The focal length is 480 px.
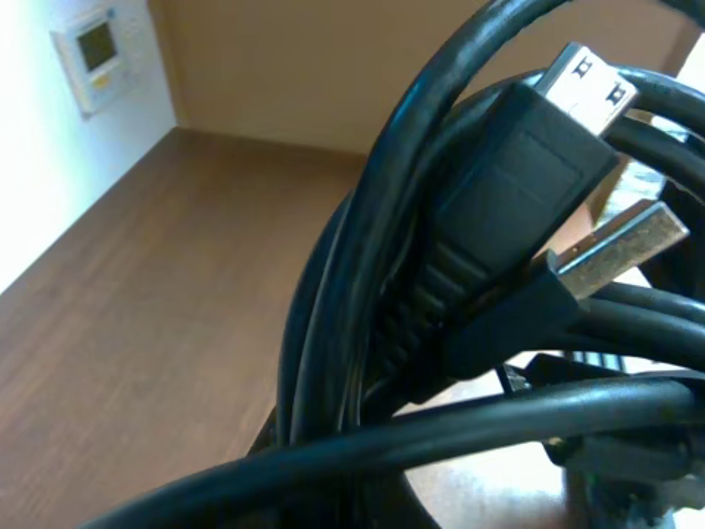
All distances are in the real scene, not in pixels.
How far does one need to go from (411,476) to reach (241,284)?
0.336m

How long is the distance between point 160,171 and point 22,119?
26.2 cm

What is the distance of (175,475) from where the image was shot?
467 mm

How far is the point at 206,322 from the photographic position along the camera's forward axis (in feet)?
2.000

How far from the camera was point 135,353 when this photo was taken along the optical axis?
57.1 centimetres

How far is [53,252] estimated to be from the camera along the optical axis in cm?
69.1

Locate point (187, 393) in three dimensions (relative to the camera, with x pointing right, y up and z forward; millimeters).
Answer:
(-188, -146, 534)

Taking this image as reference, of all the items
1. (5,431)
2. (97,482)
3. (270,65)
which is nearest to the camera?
(97,482)

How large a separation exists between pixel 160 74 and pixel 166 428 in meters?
0.685

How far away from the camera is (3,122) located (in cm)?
58.6

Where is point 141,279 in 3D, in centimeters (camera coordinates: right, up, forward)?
(-29.8, -2.2, 65.9)

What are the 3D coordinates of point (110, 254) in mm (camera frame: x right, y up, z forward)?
(-360, 14, 694)

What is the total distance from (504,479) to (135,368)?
0.427 metres

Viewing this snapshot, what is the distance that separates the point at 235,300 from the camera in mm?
639

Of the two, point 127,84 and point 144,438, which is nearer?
point 144,438

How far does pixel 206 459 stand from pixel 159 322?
203mm

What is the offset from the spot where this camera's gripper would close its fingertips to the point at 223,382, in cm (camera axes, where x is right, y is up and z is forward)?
(-14.4, -10.3, 45.1)

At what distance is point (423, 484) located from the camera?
18.73 inches

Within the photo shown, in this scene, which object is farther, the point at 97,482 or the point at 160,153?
the point at 160,153

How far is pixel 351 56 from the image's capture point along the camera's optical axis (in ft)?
2.668

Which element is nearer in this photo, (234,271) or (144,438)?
(144,438)

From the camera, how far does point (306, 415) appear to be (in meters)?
0.069

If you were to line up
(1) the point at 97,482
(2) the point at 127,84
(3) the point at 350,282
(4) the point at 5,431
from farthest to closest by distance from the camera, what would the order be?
(2) the point at 127,84, (4) the point at 5,431, (1) the point at 97,482, (3) the point at 350,282

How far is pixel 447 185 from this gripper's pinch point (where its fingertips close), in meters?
0.054

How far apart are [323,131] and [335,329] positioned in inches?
35.00

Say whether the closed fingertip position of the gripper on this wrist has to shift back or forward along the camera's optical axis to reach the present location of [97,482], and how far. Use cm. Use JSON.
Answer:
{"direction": "forward", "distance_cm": 36.3}

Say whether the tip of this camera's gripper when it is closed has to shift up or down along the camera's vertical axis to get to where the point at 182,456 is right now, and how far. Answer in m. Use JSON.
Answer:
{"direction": "down", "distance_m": 0.164}
